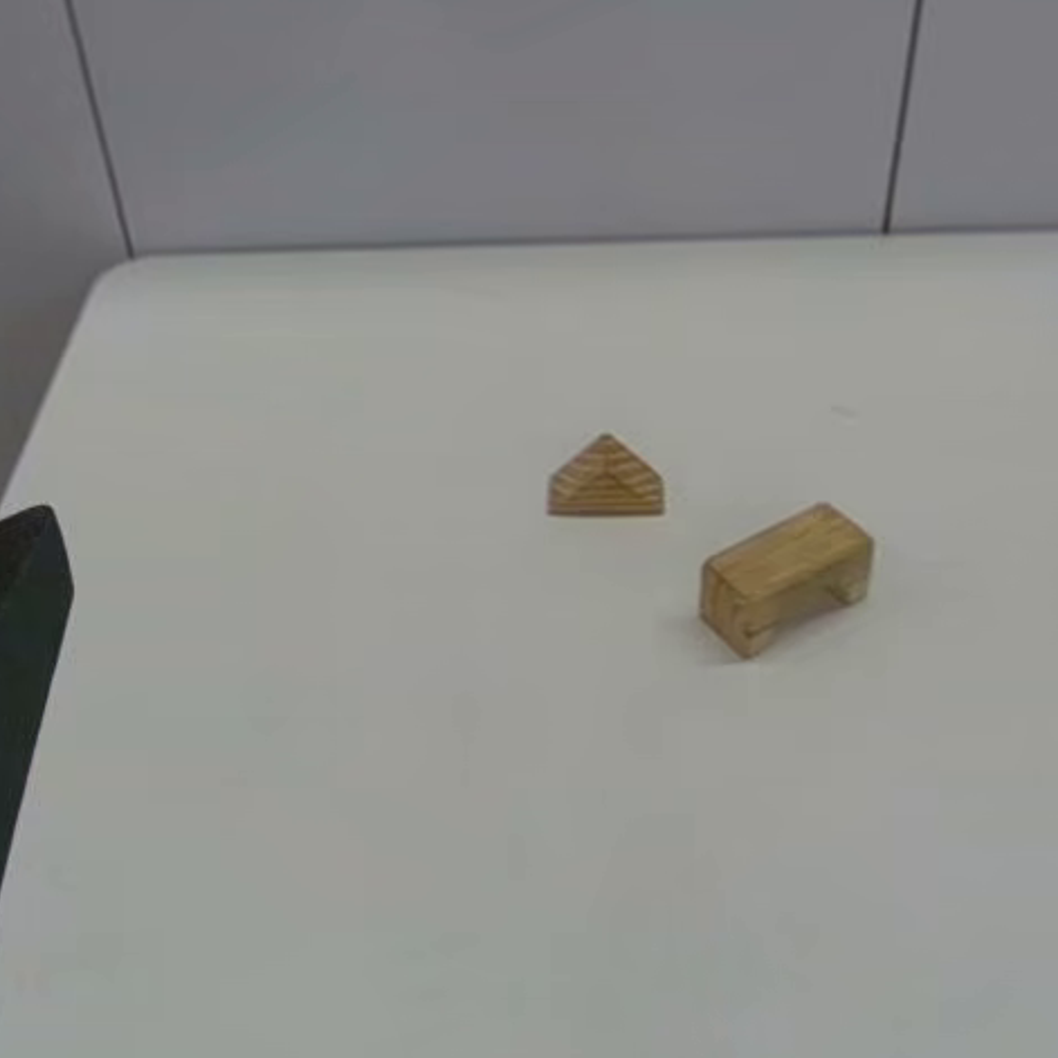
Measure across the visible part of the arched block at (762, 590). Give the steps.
Physical size ~ 7.0 cm
Edge pixels: (702, 621), (870, 537)
Apparent size = sqrt((870 - 702)**2 + (621 - 537)**2) = 188 px
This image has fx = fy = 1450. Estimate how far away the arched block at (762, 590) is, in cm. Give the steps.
Depth = focal length * physical size / apparent size = 1450 * 7.0 / 188 = 54.0 cm
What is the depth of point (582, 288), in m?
0.724
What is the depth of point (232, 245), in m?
0.764
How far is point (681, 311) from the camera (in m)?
0.708
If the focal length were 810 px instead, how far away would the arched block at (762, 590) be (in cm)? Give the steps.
Depth = focal length * physical size / apparent size = 810 * 7.0 / 188 = 30.2 cm
